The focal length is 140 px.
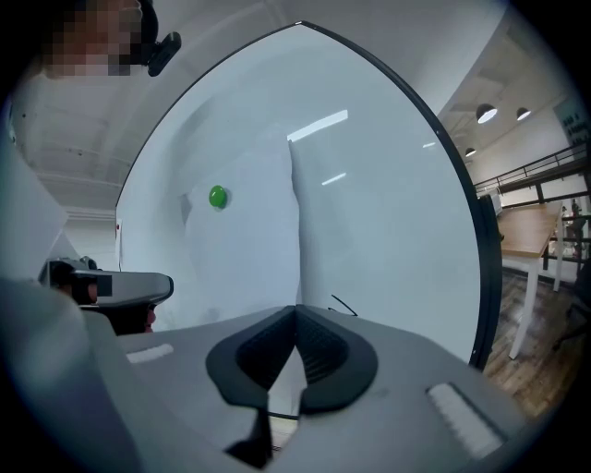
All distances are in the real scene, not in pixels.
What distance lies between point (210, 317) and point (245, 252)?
0.477ft

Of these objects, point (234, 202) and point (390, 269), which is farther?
point (234, 202)

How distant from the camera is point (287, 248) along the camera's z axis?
151 mm

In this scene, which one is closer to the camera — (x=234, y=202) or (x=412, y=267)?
(x=412, y=267)

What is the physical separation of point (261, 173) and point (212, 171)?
8.8cm

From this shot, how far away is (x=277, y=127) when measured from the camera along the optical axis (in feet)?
0.490

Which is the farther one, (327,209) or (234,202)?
(234,202)

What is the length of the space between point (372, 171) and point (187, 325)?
1.336ft

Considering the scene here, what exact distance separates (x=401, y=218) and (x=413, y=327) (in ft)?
0.412

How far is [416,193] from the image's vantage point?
0.113 metres

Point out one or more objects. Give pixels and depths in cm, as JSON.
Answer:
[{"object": "magnet", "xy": [218, 196], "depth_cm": 16.7}]

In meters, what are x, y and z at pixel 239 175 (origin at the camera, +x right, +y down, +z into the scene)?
(-0.074, -0.079, 0.165)

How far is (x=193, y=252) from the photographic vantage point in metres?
0.195

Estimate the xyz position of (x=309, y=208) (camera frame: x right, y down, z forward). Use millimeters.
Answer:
(14, -28, 143)

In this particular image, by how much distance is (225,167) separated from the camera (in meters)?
0.171

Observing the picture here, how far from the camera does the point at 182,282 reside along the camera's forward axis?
0.687ft

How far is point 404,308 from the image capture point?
4.67 inches

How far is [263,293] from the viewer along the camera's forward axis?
6.35 inches
